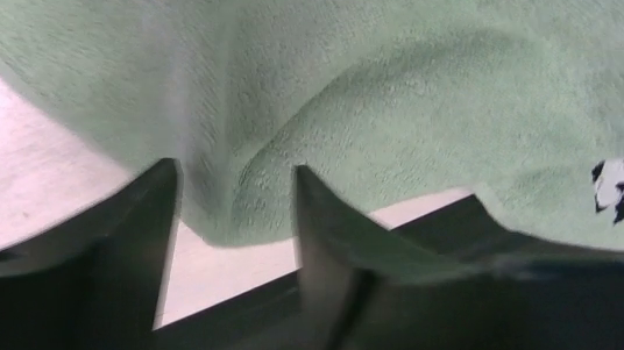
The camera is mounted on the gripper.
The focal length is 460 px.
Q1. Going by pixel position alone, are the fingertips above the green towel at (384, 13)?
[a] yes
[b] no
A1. b

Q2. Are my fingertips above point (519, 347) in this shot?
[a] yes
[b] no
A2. a

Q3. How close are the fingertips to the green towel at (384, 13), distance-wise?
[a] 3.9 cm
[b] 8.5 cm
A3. b

